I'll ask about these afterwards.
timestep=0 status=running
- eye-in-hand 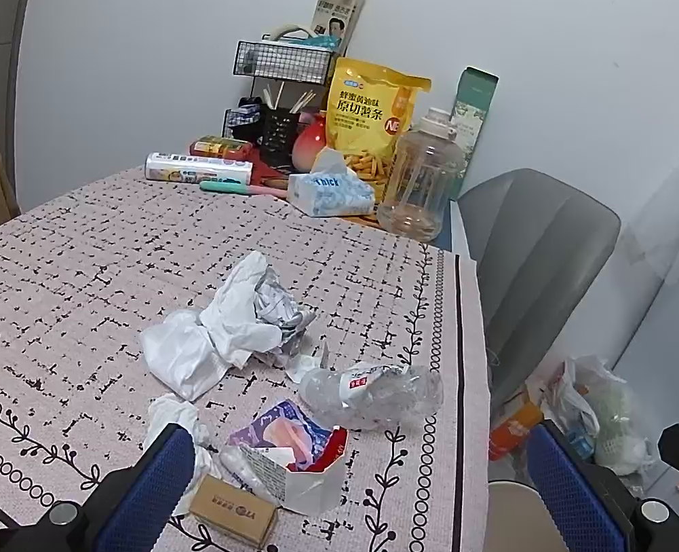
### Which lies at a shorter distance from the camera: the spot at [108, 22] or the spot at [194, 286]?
The spot at [194, 286].

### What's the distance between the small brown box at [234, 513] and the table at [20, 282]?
0.369 m.

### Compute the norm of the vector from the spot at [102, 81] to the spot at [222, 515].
1.554 m.

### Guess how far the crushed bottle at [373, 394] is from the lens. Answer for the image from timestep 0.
0.265 m.

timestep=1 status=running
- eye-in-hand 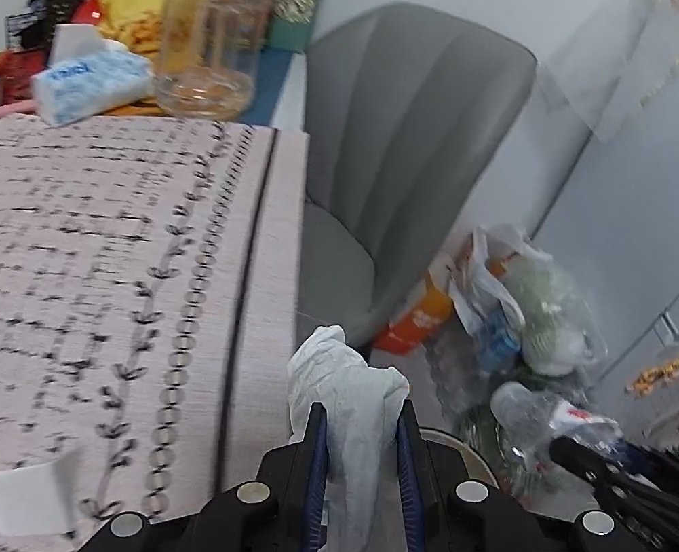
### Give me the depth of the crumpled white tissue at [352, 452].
0.114 m.

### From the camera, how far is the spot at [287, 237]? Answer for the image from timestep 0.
0.610 m.

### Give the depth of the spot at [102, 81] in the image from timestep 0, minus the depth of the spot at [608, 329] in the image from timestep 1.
0.409 m.

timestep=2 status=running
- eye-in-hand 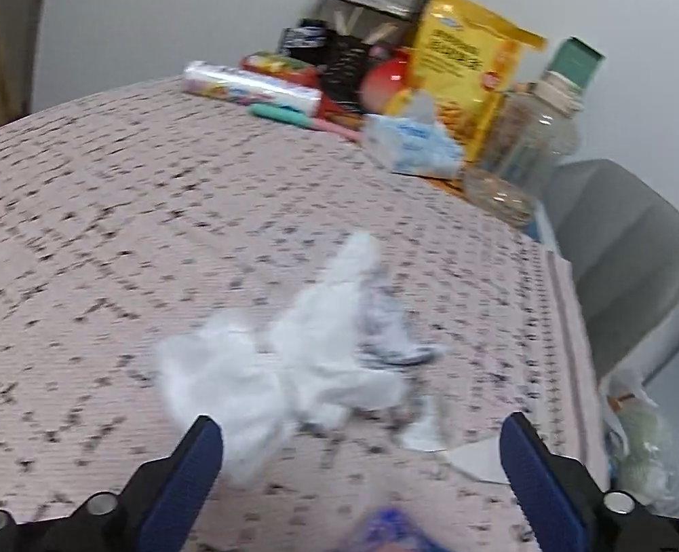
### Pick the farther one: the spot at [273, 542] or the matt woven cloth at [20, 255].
The matt woven cloth at [20, 255].

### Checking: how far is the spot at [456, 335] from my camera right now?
0.320 m.

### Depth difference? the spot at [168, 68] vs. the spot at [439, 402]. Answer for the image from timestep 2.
0.852 m.

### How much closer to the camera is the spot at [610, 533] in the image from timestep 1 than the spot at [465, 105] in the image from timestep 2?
0.600 m.

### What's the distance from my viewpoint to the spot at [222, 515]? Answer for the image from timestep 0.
0.197 m.

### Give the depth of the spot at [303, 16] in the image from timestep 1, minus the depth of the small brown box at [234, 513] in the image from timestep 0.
0.488 m.

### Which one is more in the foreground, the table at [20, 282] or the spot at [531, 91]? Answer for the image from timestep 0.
The table at [20, 282].

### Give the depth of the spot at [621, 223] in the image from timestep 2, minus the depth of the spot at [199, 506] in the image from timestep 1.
0.591 m.

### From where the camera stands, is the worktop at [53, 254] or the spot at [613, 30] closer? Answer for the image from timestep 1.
The worktop at [53, 254].

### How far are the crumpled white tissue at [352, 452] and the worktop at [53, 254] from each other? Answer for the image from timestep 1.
0.255 m.

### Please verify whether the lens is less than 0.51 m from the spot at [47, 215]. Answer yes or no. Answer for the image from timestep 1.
Yes.

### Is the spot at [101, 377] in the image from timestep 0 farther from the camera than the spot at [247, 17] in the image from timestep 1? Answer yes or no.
No.

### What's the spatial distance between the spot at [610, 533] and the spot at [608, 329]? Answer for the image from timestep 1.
0.950 m.

